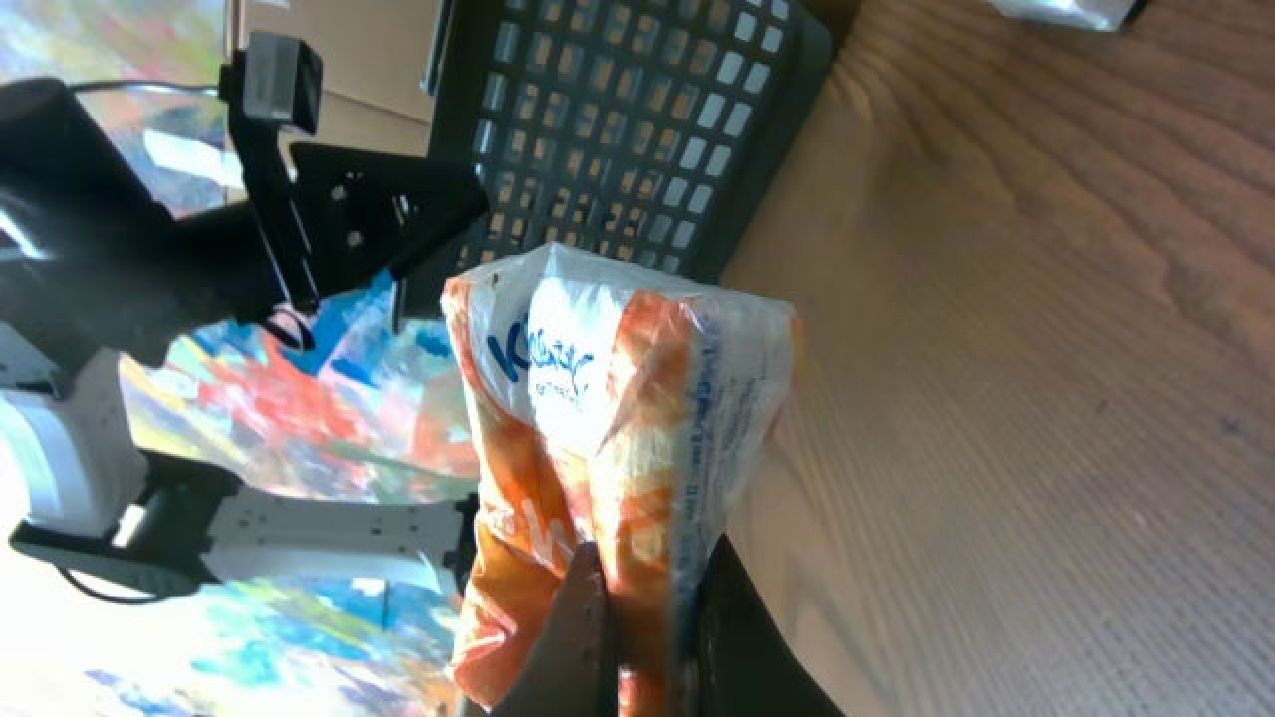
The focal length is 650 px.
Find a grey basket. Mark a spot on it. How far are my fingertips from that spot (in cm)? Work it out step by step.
Where the fingertips would meet: at (630, 592), depth ≈ 9.5 cm
Grey basket: at (622, 110), depth ≈ 48.1 cm
Forward = object depth - fingertip depth = 48.1 - 9.5 = 38.6 cm
Right of the fingertips ≈ -0.6 cm
Down from the fingertips ≈ -21.7 cm
Total distance = √(forward² + right² + down²) = √(38.6² + (-0.6)² + (-21.7)²) = 44.3 cm
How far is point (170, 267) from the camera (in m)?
0.313
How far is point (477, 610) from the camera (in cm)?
11.5
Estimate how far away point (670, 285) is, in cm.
7.7
